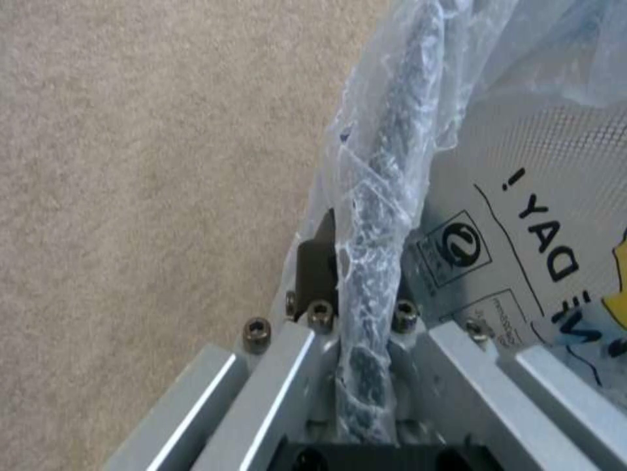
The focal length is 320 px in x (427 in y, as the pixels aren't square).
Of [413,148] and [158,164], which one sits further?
[158,164]

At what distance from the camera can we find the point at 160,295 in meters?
0.30

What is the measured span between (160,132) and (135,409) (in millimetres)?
202

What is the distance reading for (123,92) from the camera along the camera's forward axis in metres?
0.32

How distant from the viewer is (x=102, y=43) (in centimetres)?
32.0

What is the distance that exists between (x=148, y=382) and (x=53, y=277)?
0.368 ft

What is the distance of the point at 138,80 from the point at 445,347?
34.9 cm

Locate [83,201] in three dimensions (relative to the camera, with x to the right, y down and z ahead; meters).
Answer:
(-0.218, -0.025, 0.301)

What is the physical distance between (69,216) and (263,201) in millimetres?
182

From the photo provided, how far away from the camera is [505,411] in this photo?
70mm

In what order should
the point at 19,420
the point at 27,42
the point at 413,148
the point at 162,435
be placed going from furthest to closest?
the point at 27,42 > the point at 19,420 > the point at 413,148 > the point at 162,435

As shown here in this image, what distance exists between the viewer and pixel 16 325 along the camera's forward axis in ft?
0.92

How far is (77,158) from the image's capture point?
304 millimetres

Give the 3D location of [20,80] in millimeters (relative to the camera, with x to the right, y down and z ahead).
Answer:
(-278, -112, 301)

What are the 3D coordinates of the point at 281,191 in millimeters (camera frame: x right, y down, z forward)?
(-33, -36, 339)

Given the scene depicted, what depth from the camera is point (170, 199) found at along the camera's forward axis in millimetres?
317

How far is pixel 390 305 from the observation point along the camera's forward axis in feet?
0.34

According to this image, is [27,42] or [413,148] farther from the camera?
[27,42]

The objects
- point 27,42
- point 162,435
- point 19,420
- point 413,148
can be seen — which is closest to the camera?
point 162,435

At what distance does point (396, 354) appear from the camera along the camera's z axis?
102 mm

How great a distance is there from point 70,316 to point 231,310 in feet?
0.47

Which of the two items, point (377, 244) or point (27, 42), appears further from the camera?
point (27, 42)

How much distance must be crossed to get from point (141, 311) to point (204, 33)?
8.92 inches
